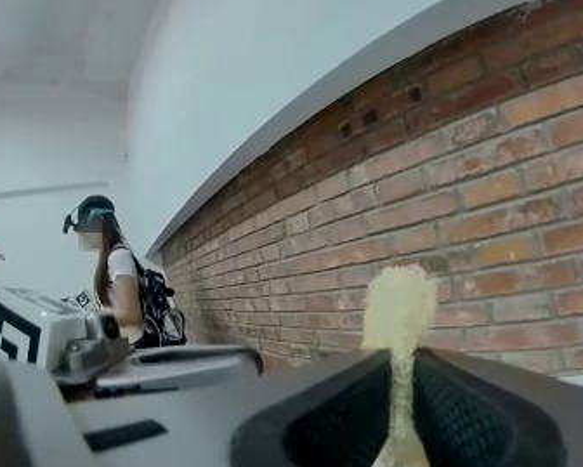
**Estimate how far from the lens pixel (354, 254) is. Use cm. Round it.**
Its depth is about 63 centimetres.

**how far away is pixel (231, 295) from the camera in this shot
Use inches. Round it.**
Roughly 51 inches from the viewpoint.

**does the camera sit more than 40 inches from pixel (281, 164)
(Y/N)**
N

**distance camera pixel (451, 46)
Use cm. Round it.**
36 centimetres.

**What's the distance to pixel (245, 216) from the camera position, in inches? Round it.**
41 inches, roughly.

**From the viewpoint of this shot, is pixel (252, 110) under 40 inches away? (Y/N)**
Y

